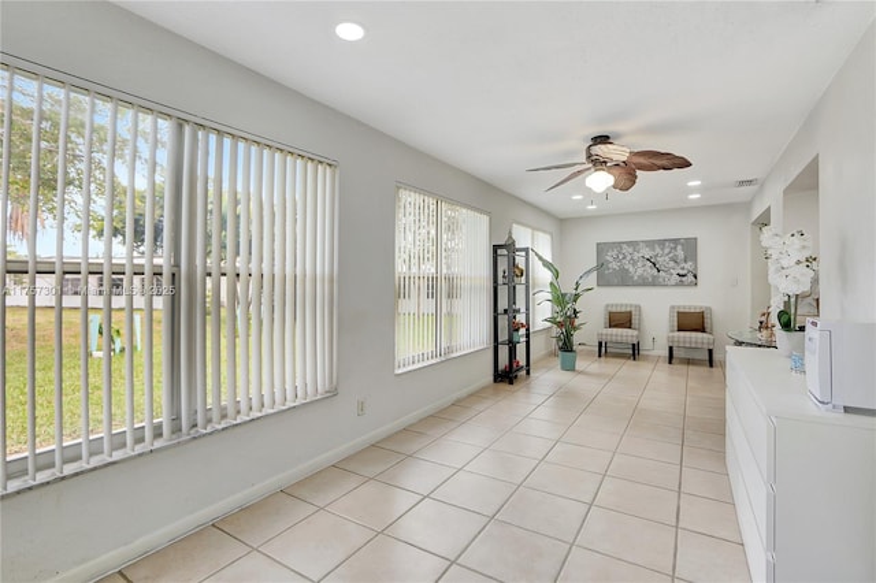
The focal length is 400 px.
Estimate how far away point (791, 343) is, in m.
2.430
